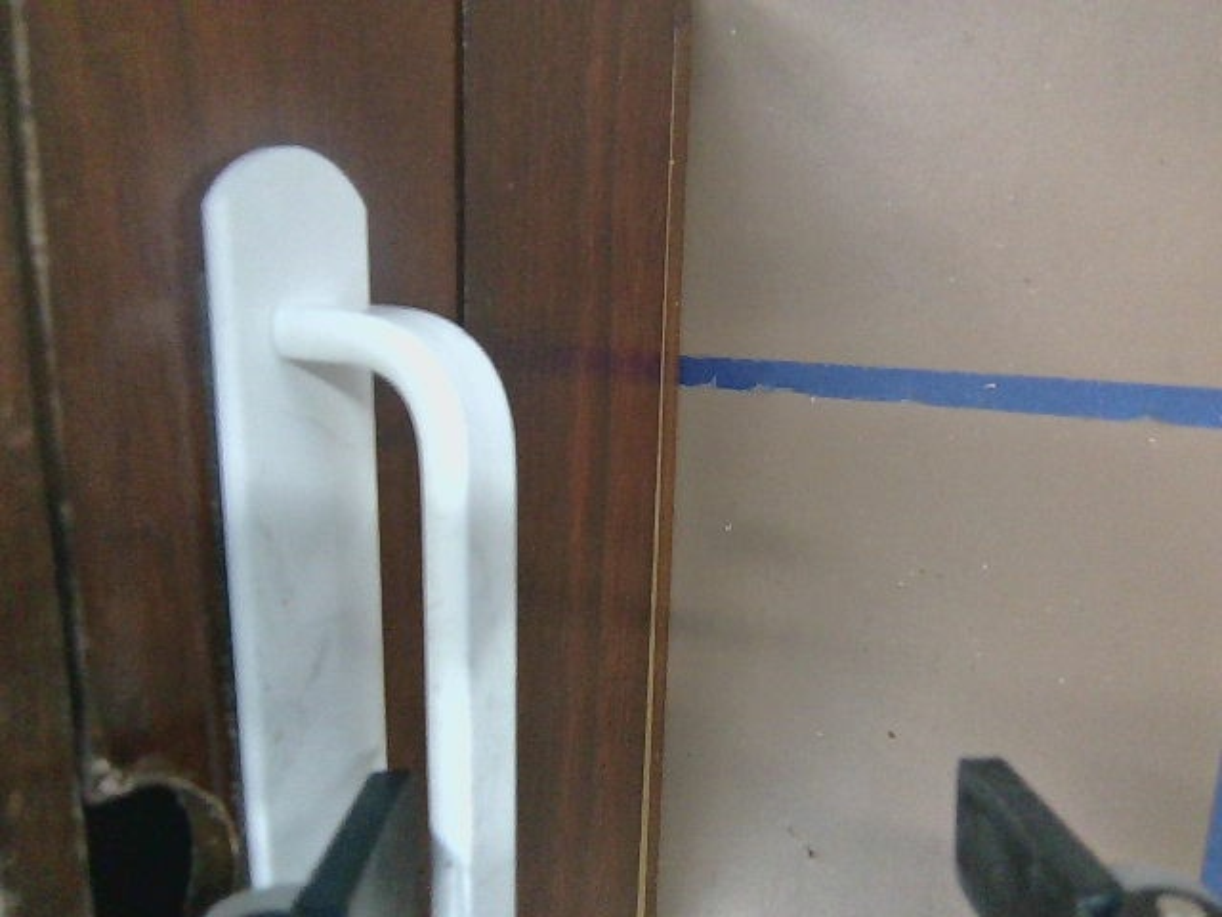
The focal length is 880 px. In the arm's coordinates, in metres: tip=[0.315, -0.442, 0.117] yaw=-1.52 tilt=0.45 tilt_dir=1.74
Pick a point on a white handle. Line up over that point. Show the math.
White handle: pixel (466, 572)
Where the gripper would land: (827, 600)
Offset right in the image: about -0.012 m
Offset up in the image: about 0.051 m
Image right, in the arm's axes = (cos(yaw), sin(yaw)) = (cos(-1.52), sin(-1.52)) = (0.051, -0.999)
Image up, in the arm's axes = (-sin(yaw), cos(yaw)) = (0.999, 0.051)
Move = offset right * image right + offset up * image up = -0.012 * (0.051, -0.999) + 0.051 * (0.999, 0.051) = (0.050, 0.015) m
Target = tip + move = (0.315, -0.442) + (0.050, 0.015) = (0.365, -0.427) m
Distance to move = sqrt(0.050^2 + 0.015^2) = 0.052 m
Lined up before moving (within 0.02 m)? 0.052 >= 0.02, so no
